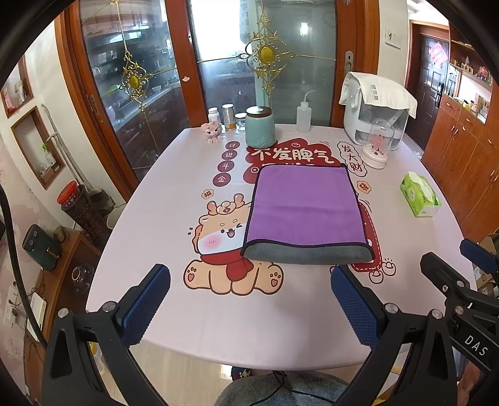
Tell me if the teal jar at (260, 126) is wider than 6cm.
yes

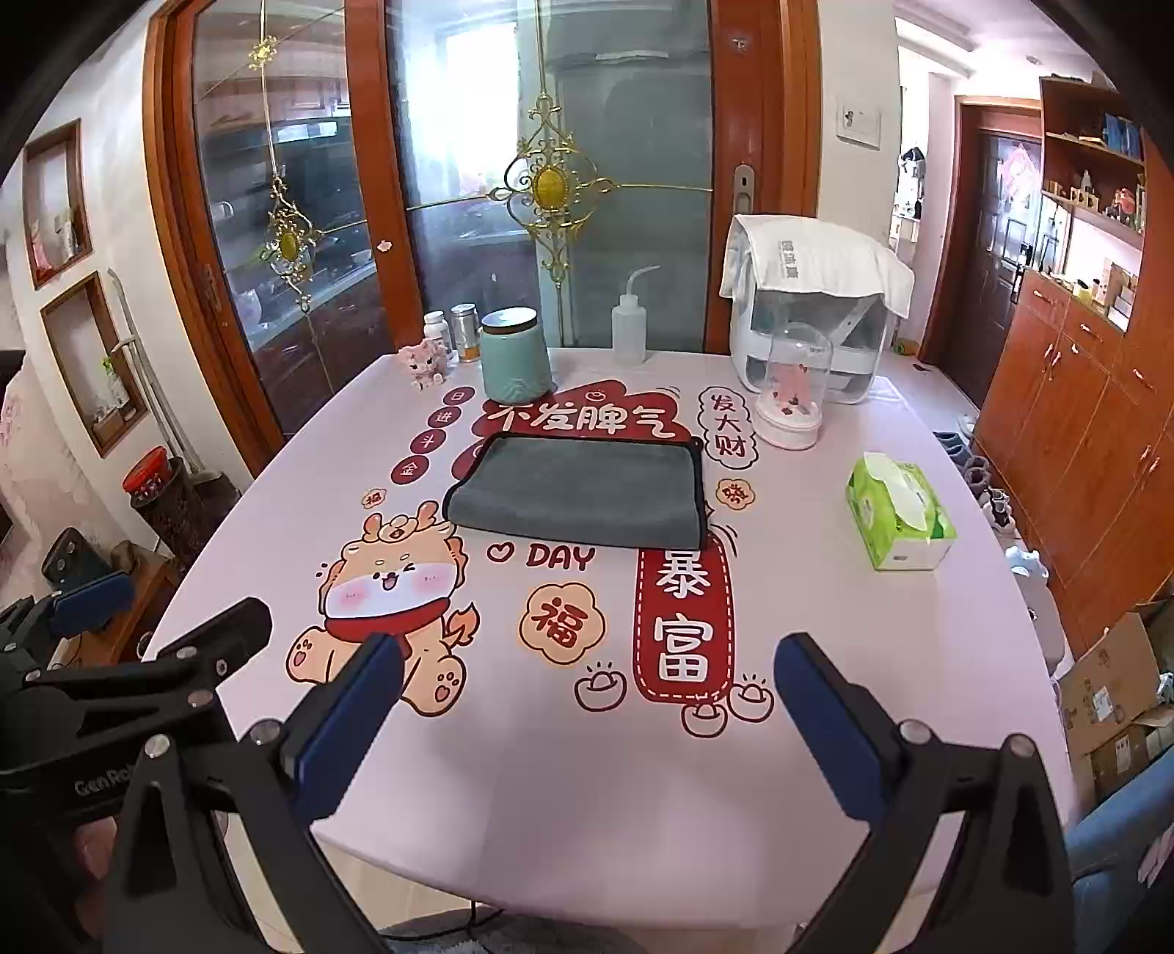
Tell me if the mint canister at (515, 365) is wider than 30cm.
no

